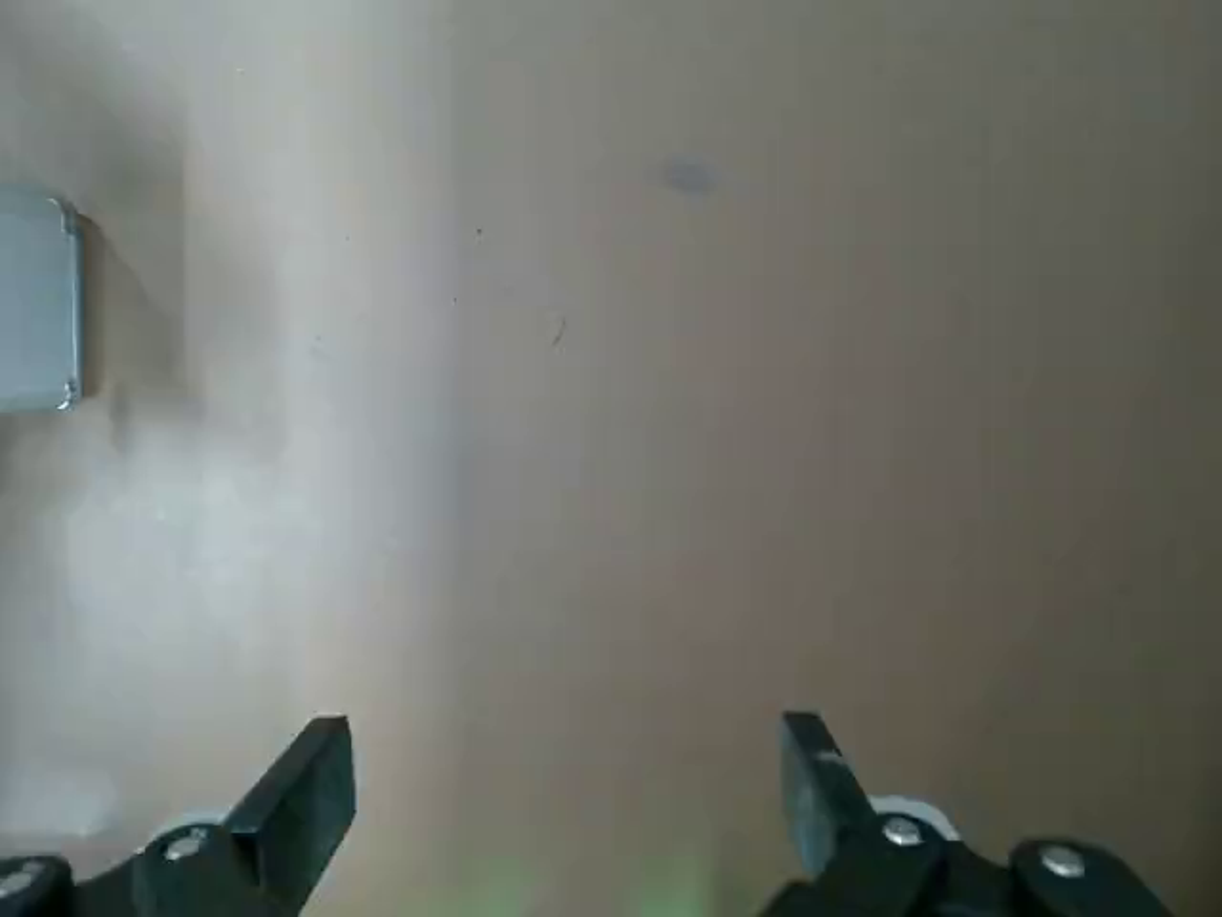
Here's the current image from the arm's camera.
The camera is 22.8in above the table.
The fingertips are 17.2in off the table.
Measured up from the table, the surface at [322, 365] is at 0.0in.
